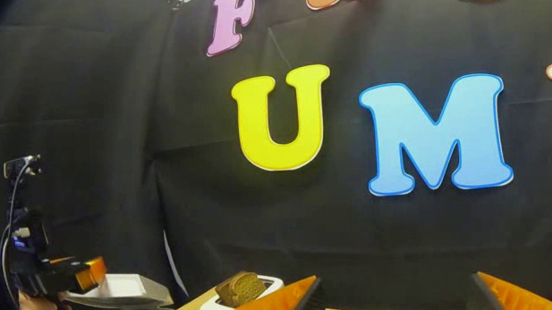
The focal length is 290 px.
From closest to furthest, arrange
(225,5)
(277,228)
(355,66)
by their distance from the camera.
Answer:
(355,66) < (277,228) < (225,5)

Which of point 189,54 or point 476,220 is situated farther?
point 189,54

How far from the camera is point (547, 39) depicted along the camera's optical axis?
1.304 feet

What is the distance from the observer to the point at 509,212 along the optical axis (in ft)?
1.490

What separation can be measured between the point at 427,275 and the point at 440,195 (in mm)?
232

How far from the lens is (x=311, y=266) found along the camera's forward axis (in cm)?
73.5

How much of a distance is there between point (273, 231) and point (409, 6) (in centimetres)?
79.2

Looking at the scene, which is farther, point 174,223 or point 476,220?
point 174,223

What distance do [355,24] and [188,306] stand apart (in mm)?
1046

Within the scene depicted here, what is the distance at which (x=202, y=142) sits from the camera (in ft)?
3.082

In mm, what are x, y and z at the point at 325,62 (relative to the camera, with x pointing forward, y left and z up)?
(720, -115, 278)

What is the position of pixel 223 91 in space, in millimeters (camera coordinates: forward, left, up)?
(904, 182, 224)

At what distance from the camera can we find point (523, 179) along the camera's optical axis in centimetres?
43.8

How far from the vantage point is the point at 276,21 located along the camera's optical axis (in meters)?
0.819

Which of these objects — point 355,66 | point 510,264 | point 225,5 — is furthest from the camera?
point 225,5

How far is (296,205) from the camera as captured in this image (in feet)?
2.477

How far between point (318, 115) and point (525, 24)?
0.603m

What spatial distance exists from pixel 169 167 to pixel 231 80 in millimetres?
415

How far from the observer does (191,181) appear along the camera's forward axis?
3.190 feet

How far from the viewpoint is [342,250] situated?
683mm

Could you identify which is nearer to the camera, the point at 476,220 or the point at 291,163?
the point at 476,220

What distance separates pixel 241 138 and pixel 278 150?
0.453 ft

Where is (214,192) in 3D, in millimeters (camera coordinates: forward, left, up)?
(916, 207, -131)
